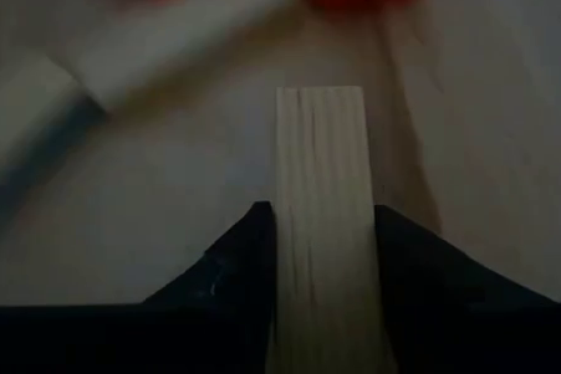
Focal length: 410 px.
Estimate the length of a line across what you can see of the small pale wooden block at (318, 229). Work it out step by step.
True size ≈ 2.2 cm
Edge pixels: (278, 229), (373, 229)
Size in pixels = 373 - 278 = 95 px
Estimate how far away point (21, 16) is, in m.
0.173
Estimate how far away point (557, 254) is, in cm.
10.9
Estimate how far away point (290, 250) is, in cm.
9.3
